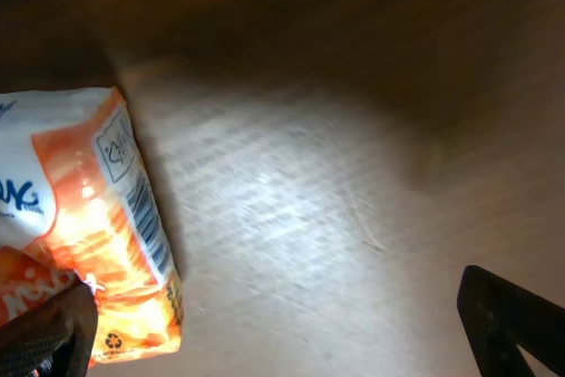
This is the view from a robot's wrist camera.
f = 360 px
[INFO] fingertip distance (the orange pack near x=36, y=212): 2.3 in
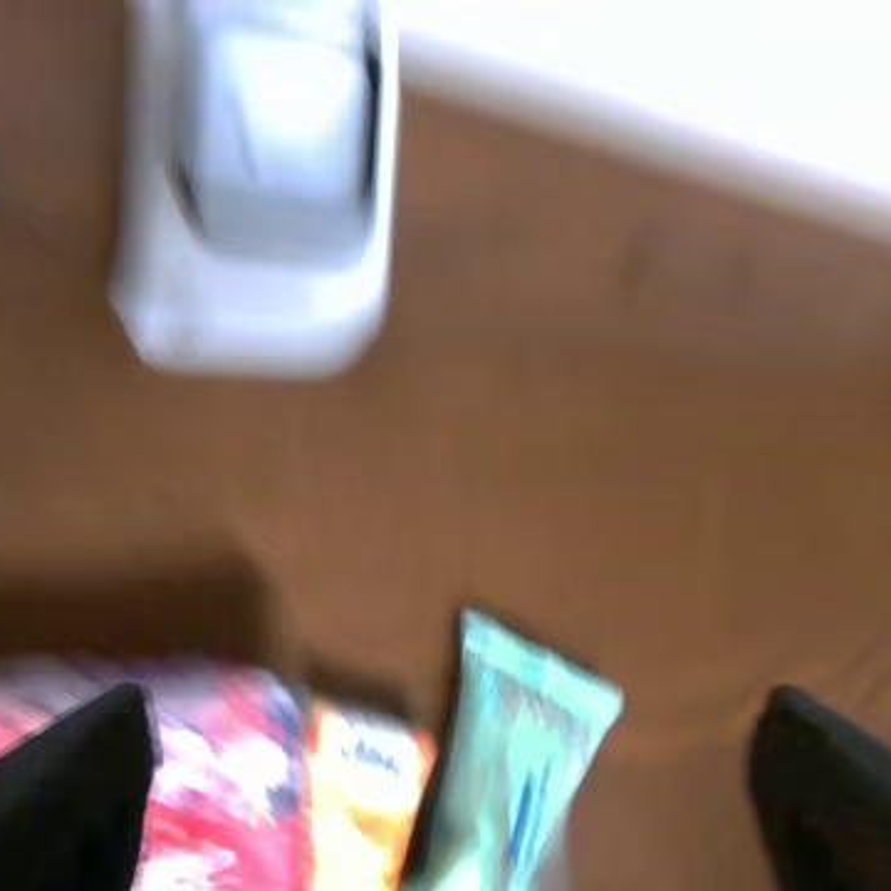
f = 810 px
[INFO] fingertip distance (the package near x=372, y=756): 8.7 in
